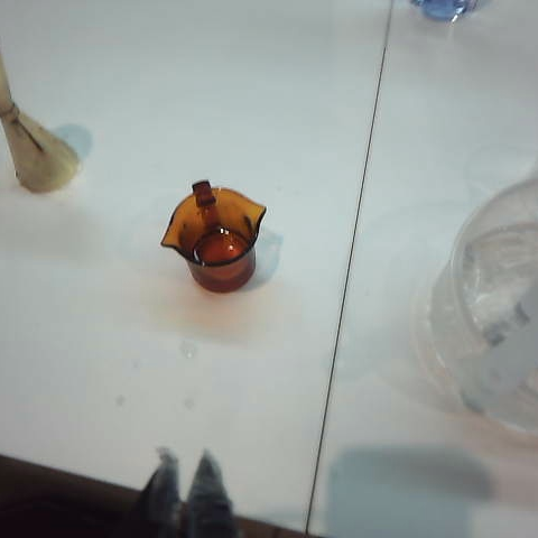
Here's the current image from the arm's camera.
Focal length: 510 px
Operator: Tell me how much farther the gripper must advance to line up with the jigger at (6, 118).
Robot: The jigger at (6, 118): 304 millimeters.
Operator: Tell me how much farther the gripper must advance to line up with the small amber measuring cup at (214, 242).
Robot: The small amber measuring cup at (214, 242): 275 millimeters.
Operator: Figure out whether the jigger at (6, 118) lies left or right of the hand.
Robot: Left, no doubt.
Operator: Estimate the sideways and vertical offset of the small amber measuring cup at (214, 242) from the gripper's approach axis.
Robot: It's 13 millimeters left and 103 millimeters down in the gripper's frame.
